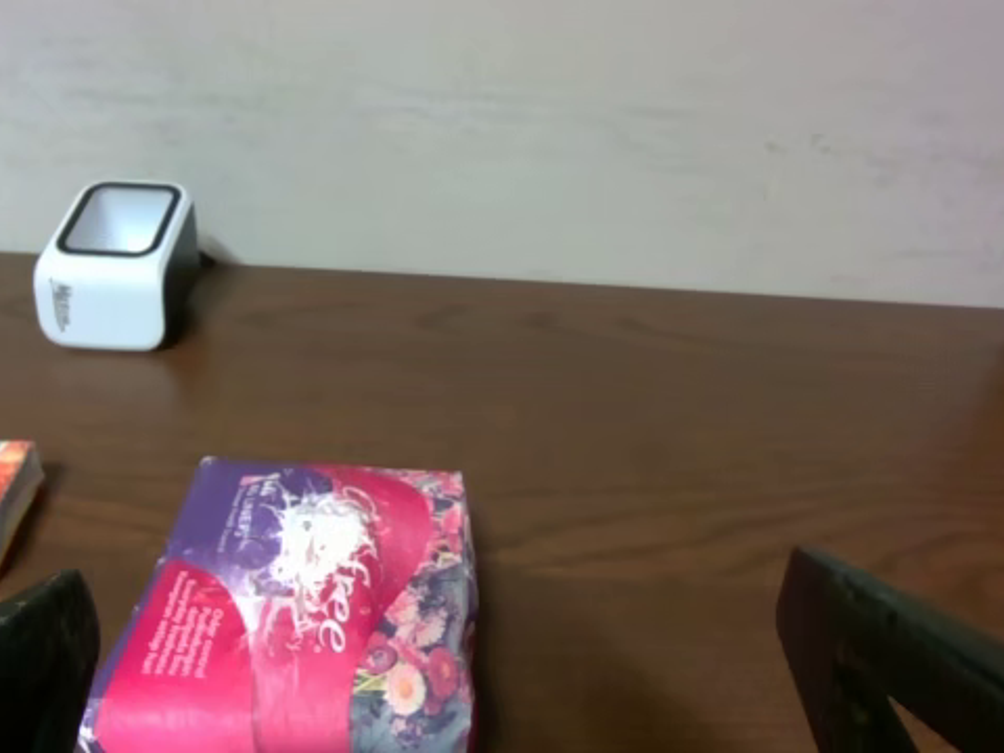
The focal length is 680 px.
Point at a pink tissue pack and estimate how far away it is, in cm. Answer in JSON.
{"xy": [291, 649], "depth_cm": 21.2}
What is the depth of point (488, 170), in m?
0.548
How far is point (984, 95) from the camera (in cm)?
51.0
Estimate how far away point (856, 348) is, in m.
0.533
